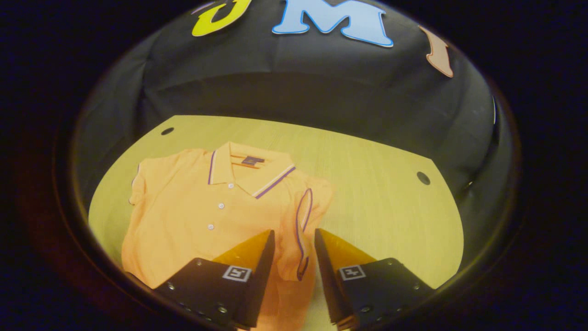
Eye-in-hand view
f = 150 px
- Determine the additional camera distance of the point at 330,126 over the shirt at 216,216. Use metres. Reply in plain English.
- The depth gap between the shirt at 216,216 and the farther point at 330,126 is 0.235 metres.
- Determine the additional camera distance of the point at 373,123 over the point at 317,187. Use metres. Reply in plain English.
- The depth gap between the point at 317,187 and the farther point at 373,123 is 0.135 metres.
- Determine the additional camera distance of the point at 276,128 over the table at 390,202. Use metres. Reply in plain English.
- The depth gap between the table at 390,202 and the farther point at 276,128 is 0.164 metres.
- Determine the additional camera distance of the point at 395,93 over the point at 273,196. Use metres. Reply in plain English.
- The depth gap between the point at 273,196 and the farther point at 395,93 is 0.067 metres.
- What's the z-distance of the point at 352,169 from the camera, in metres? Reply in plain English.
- Along the camera's viewing axis, the point at 352,169 is 0.296 metres out.
